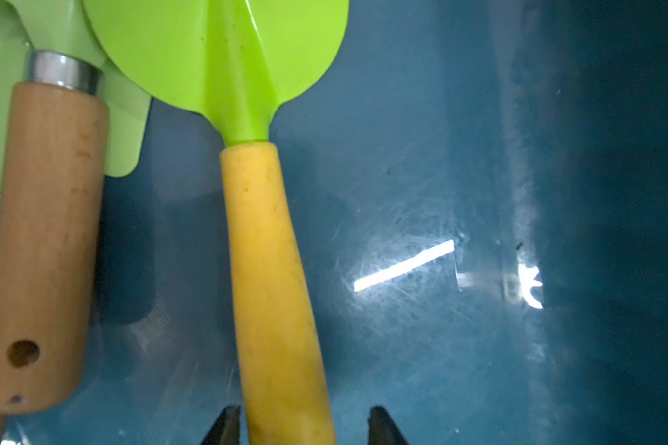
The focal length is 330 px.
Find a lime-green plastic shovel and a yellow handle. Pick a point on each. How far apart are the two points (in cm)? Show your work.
Lime-green plastic shovel: at (217, 4), depth ≈ 8.7 cm
Yellow handle: at (292, 442), depth ≈ 7.3 cm
Gap in the image plane ≈ 10.1 cm
Depth gap = 8.7 - 7.3 = 1.4 cm
Straight-line distance = sqrt(gap in the image plane^2 + depth gap^2) = sqrt(10.1^2 + 1.4^2) = 10.2 cm
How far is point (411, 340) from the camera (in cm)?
12.2
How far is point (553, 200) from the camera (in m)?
0.107
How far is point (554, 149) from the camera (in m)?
0.103
